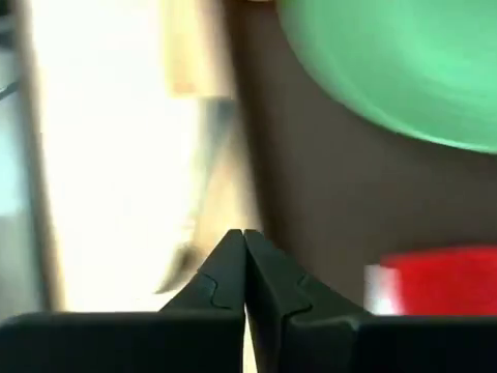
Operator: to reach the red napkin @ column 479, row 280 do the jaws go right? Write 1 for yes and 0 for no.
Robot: 1
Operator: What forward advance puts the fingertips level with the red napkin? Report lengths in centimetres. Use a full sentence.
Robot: Moving straight along its axis, the tool tip reaches the level of the red napkin after 7.0 cm.
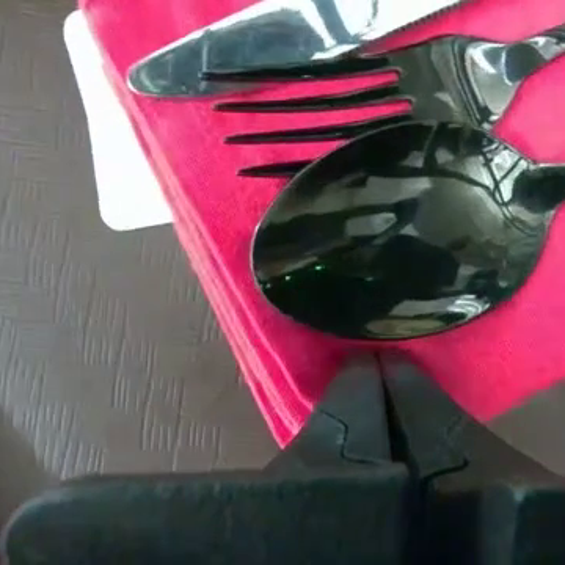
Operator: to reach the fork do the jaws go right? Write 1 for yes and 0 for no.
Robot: 1
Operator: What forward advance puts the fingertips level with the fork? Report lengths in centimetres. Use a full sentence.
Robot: Moving straight along its axis, the tool tip reaches the level of the fork after 2.1 cm.
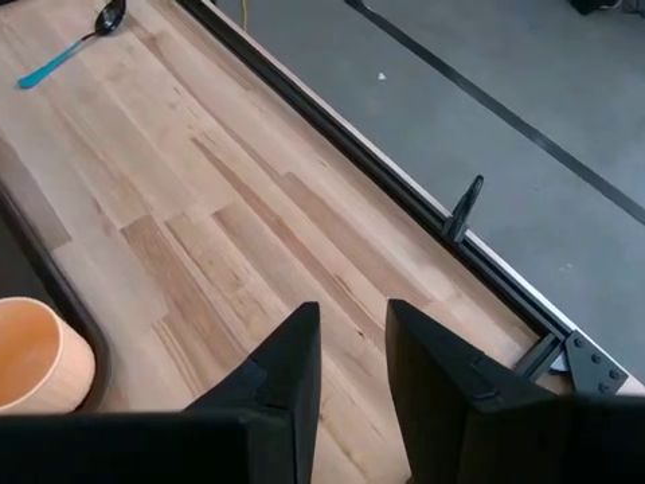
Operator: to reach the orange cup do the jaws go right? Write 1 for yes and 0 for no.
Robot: 0
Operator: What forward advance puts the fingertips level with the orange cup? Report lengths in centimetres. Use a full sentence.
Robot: Moving straight along its axis, the tool tip reaches the level of the orange cup after 21.3 cm.
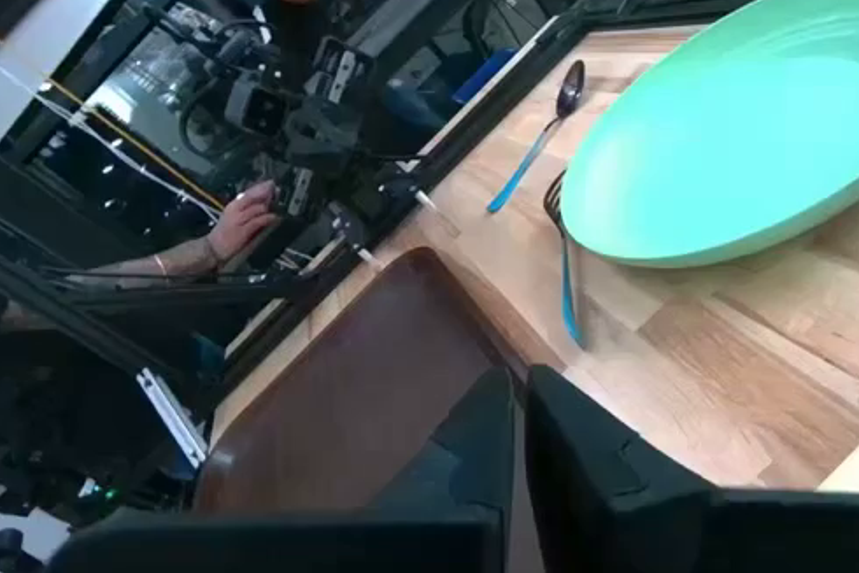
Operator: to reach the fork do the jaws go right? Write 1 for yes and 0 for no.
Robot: 1
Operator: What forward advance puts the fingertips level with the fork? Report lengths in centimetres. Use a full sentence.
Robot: Moving straight along its axis, the tool tip reaches the level of the fork after 27.6 cm.
